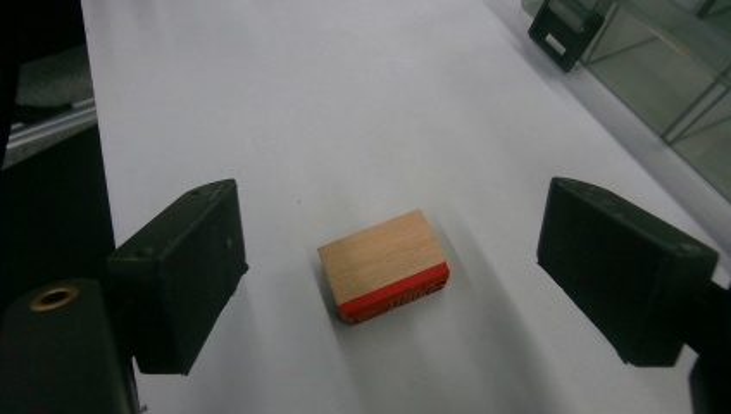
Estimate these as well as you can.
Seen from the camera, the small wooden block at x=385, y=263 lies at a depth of 114mm.
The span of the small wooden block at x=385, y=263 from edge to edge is 34mm.
